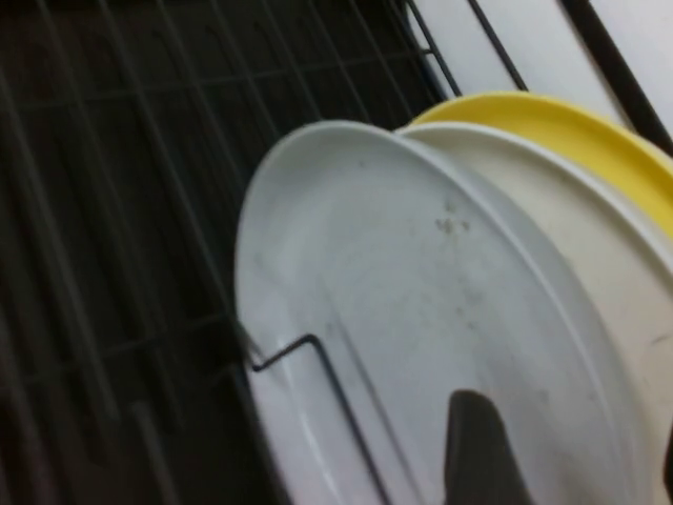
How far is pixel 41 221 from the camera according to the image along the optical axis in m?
0.313

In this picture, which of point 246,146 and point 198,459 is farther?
point 246,146

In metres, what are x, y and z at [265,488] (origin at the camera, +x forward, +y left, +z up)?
(0.302, 0.030, -0.109)

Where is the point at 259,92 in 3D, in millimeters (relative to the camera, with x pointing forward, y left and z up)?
(387, 42, 102)

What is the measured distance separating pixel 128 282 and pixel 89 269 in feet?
0.062

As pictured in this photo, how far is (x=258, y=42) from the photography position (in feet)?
1.319

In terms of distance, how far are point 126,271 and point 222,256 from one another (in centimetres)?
5.0

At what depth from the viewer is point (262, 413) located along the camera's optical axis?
11.80 inches

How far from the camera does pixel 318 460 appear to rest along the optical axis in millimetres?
295

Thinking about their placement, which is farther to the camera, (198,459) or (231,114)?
(231,114)

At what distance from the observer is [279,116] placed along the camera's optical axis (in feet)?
1.268

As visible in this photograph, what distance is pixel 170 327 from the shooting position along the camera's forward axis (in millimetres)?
315

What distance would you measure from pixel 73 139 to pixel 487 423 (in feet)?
0.974

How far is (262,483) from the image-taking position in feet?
0.993

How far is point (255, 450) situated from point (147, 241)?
0.390 ft

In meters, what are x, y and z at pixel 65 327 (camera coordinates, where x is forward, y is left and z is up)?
(0.298, 0.122, -0.032)

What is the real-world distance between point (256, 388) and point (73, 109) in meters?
0.178

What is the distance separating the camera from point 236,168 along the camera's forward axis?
0.364 m

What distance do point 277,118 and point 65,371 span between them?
7.44 inches

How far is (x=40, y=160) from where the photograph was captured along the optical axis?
324 mm

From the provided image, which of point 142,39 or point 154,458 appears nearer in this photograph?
point 154,458
